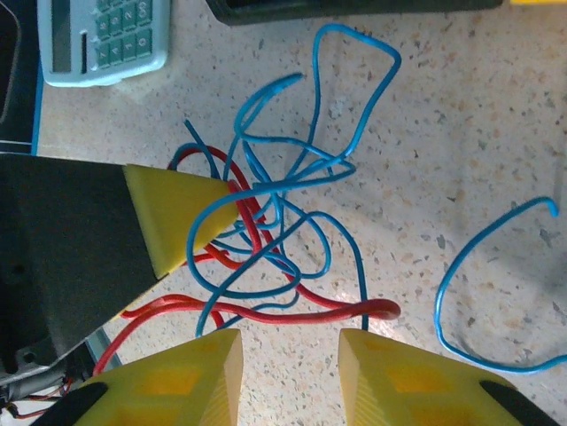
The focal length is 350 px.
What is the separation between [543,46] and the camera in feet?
0.344

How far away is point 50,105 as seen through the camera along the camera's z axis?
43.8 cm

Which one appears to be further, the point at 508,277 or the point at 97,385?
the point at 508,277

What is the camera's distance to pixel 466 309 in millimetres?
122

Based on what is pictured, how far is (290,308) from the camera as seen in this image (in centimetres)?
17.8

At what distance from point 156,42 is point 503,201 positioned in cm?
23.0

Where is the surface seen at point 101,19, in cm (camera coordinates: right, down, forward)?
(-14.2, -15.3, 26.6)

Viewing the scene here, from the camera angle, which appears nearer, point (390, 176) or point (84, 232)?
point (84, 232)

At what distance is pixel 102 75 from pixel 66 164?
0.714ft

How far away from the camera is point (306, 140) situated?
16.7 centimetres

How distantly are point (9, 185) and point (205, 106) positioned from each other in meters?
0.144

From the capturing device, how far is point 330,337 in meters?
0.162

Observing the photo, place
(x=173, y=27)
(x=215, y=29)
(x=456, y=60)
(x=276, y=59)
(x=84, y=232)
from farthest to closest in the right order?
1. (x=173, y=27)
2. (x=215, y=29)
3. (x=276, y=59)
4. (x=456, y=60)
5. (x=84, y=232)

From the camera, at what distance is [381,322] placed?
0.474 feet

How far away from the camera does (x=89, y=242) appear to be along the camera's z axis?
3.79 inches

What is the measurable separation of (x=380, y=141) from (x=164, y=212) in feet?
0.293

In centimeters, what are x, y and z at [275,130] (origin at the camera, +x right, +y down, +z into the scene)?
(-0.5, -4.4, 18.0)
